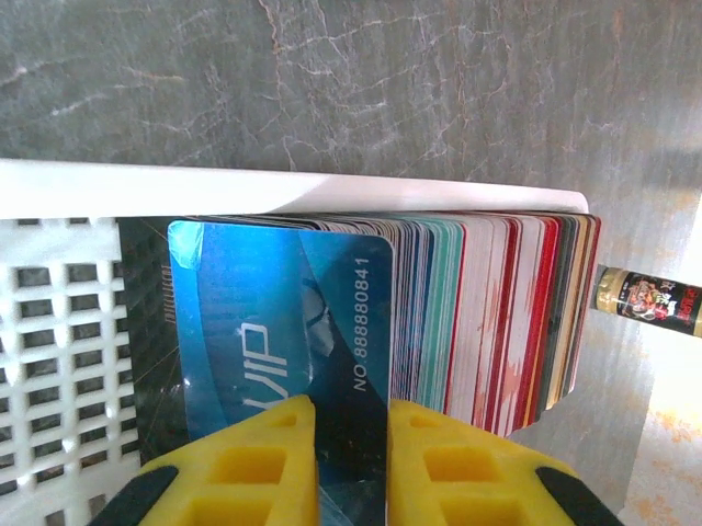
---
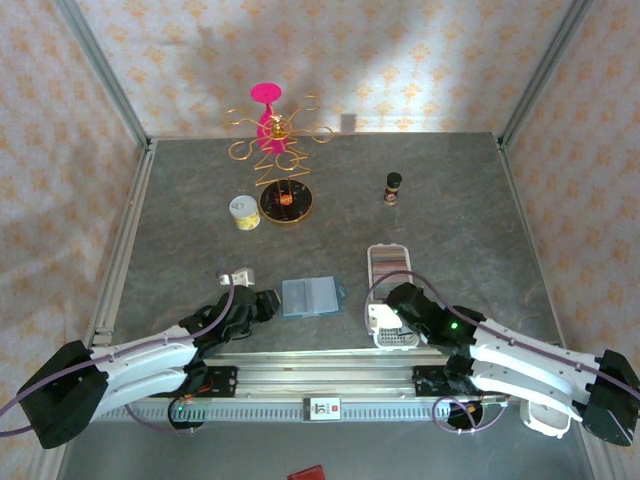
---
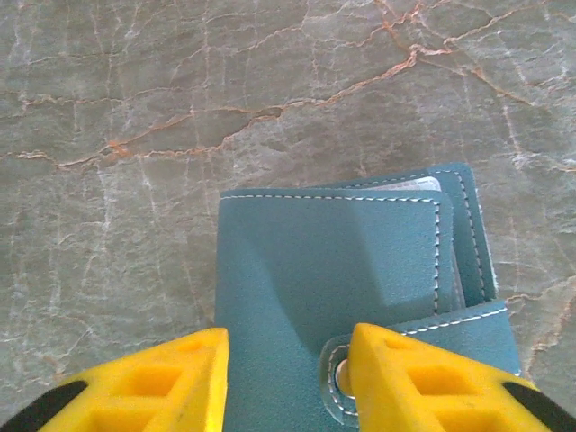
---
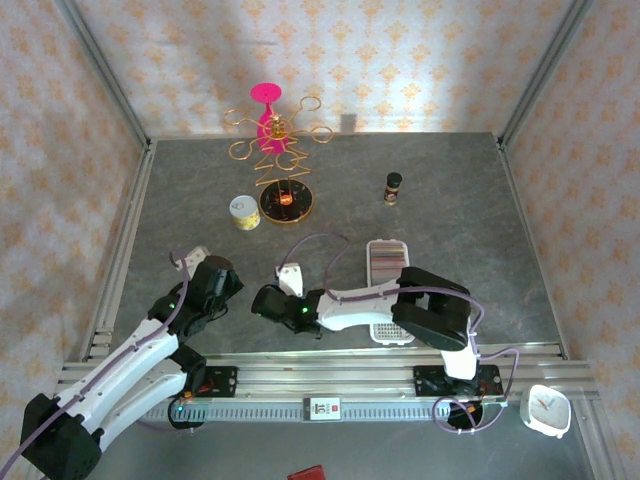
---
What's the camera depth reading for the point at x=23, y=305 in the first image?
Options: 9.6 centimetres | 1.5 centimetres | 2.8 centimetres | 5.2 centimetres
9.6 centimetres
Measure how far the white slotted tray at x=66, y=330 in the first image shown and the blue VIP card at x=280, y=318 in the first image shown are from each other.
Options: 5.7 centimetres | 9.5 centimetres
5.7 centimetres
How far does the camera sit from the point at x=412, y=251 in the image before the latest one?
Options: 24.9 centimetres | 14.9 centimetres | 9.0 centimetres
9.0 centimetres
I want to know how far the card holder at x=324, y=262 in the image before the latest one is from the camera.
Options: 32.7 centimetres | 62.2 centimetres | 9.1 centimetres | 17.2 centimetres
9.1 centimetres
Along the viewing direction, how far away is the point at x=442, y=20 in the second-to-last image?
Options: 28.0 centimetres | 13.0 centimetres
13.0 centimetres
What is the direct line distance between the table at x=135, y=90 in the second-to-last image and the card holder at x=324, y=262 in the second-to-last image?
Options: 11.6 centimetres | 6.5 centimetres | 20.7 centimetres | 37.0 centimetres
11.6 centimetres
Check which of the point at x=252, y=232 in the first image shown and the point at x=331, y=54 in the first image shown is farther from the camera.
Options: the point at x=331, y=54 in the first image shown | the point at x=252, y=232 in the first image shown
the point at x=331, y=54 in the first image shown
